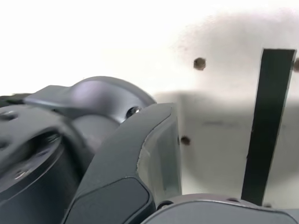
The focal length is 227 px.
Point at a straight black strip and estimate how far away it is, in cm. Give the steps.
Location: (270, 119)
Edge pixels: (252, 122), (279, 128)
Span in pixels = √((279 - 252)² + (128 - 122)²) = 28 px
Actual span ≈ 2.0 cm
Distance from the camera = focal length · actual span / span in pixels = 227 · 2.0 / 28 = 16.2 cm
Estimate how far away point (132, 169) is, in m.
0.077
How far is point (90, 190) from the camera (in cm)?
7.2
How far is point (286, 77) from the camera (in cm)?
15.0
